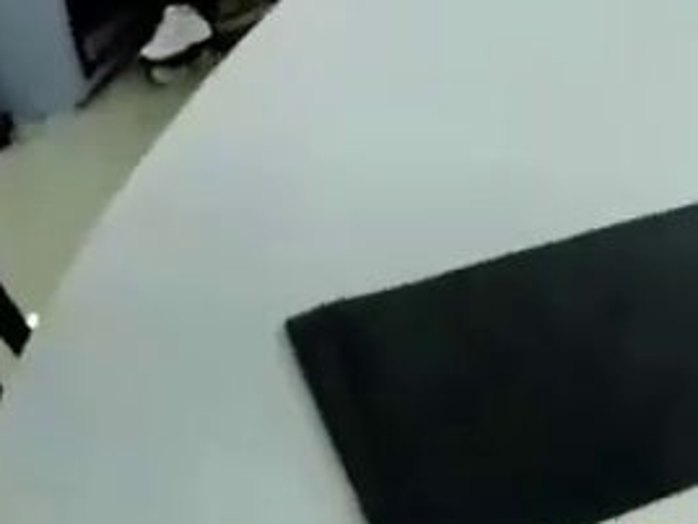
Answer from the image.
Looking at this photo, what's the depth of the broad white worktop at (496, 60)?

0.293 metres

Looking at this photo, what's the depth of the gray sleeve at (652, 356)?

0.152 metres

Looking at this photo, what's the depth of pixel (675, 346)?

0.153 metres

Looking at this photo, what's the depth of pixel (668, 509)?

0.122 metres

